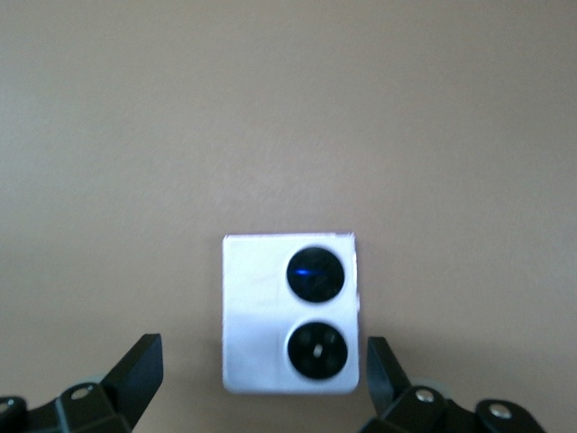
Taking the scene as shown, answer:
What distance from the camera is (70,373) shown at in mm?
208

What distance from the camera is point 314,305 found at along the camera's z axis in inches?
7.58

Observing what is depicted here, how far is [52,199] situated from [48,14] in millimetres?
133

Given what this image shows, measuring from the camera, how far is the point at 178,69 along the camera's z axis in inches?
9.10

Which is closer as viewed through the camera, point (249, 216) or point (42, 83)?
point (249, 216)

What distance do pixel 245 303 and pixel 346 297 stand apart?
0.056 metres

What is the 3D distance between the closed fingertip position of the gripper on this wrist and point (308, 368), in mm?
38

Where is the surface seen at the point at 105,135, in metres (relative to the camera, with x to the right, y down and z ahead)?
(-0.122, -0.054, 0.227)

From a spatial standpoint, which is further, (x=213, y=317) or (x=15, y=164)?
(x=15, y=164)

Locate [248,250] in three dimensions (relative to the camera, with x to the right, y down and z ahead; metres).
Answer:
(-0.024, 0.019, 0.200)

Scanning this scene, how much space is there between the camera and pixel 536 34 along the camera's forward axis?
22.0 centimetres

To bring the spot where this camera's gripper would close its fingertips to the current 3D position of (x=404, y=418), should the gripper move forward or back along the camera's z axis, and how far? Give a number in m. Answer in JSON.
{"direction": "back", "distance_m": 0.068}

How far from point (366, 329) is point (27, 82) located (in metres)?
0.276

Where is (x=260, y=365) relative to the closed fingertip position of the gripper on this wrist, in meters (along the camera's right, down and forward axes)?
(-0.006, 0.021, 0.026)

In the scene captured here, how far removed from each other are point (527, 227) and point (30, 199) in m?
0.310

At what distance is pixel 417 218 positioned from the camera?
208mm

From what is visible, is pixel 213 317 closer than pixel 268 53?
Yes

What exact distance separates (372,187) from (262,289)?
0.294 feet

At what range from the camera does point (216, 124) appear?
22.4cm

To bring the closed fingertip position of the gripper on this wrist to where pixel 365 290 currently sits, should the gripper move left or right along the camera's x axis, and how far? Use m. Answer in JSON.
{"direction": "right", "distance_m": 0.055}

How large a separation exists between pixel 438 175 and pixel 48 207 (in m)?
0.247

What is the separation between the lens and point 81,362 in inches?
8.19

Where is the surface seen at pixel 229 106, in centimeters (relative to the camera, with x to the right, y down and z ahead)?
(-4.0, -7.2, 22.5)

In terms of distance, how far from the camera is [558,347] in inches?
7.63

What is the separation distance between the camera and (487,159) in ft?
0.692
